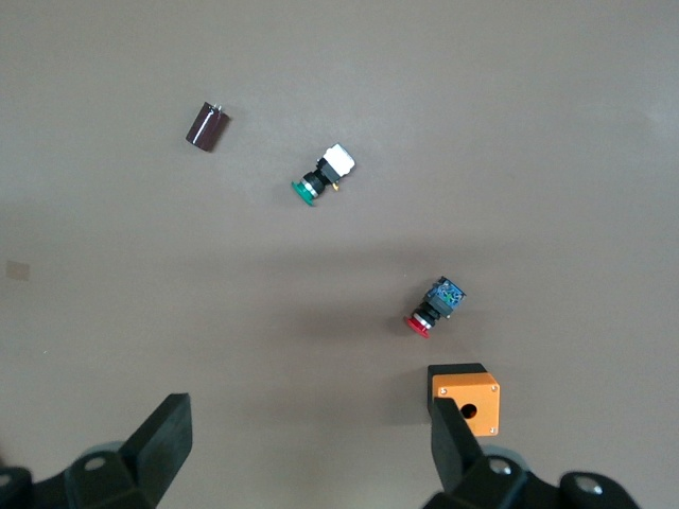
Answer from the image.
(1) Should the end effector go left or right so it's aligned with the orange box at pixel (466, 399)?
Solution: Right.
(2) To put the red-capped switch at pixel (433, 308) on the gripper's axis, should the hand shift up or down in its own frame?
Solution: Down.
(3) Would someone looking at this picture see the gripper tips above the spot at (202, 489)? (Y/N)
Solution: Y.
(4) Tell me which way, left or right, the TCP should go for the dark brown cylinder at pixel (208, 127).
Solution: Left.
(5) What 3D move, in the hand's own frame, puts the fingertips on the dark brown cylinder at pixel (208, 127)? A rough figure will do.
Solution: 15 cm left; 17 cm up; 35 cm forward.
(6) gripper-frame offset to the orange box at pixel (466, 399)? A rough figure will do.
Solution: 17 cm right; 16 cm down; 33 cm forward.
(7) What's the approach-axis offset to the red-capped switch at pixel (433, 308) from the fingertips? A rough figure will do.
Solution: 37 cm.
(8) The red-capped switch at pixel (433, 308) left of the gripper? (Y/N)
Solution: N.
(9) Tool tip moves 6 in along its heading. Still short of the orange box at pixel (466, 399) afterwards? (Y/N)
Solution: Y.
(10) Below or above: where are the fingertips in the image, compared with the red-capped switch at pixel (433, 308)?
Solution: Below.
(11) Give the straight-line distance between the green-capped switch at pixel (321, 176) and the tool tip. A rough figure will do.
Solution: 37 cm.
